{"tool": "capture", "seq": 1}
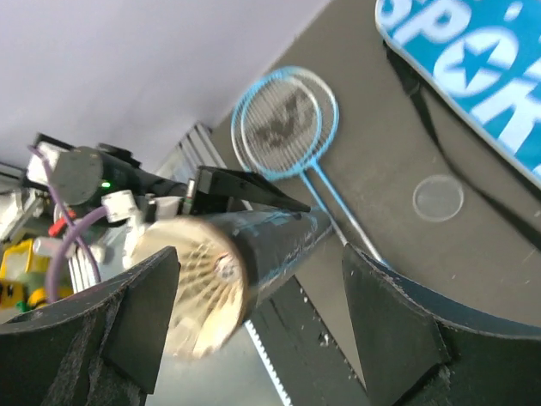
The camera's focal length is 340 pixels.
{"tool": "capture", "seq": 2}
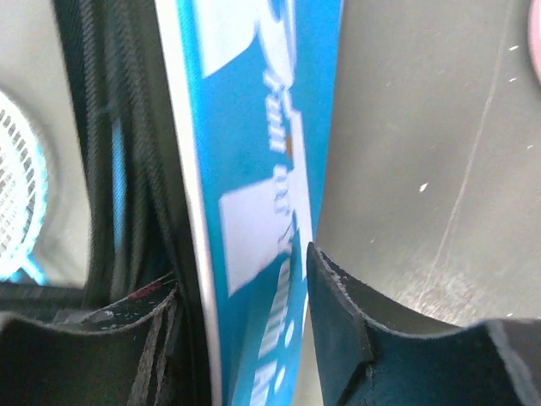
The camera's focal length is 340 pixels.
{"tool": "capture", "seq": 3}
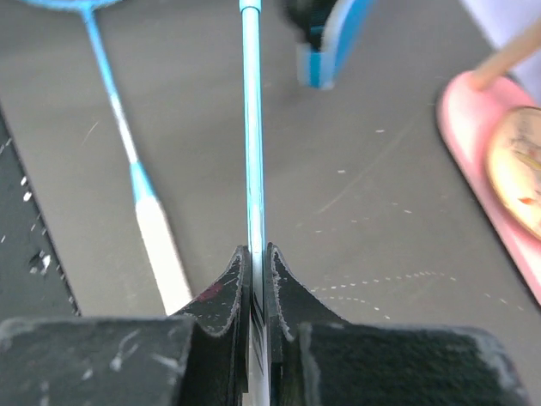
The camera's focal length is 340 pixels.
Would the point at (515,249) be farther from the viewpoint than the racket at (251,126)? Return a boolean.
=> True
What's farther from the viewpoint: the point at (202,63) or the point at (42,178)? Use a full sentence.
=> Looking at the point at (202,63) and the point at (42,178), the one further back is the point at (202,63).
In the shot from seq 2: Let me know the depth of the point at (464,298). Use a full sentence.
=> Looking through the camera, the point at (464,298) is about 22.9 centimetres away.
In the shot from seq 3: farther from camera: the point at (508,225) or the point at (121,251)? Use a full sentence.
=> When the point at (508,225) and the point at (121,251) are compared by camera distance, the farther is the point at (508,225).
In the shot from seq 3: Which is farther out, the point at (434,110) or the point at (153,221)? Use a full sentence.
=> Between the point at (434,110) and the point at (153,221), the more distant from the lens is the point at (434,110).
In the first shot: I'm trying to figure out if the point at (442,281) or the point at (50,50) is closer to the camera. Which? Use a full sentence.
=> Between the point at (50,50) and the point at (442,281), the nearer to the camera turns out to be the point at (442,281).
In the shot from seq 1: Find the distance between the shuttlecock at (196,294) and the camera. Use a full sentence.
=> The camera is separated from the shuttlecock at (196,294) by 16.7 centimetres.
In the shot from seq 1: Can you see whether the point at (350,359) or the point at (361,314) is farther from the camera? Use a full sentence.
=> Comparing the point at (361,314) and the point at (350,359), the more distant object is the point at (350,359).
